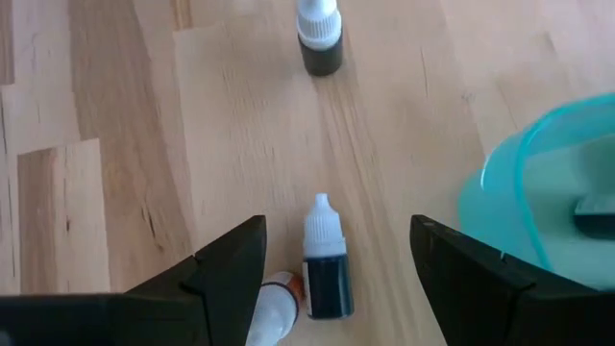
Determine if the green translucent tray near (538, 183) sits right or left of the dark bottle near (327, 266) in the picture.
Right.
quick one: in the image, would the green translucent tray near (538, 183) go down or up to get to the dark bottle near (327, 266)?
Down.
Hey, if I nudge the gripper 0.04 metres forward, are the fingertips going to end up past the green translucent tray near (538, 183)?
Yes.
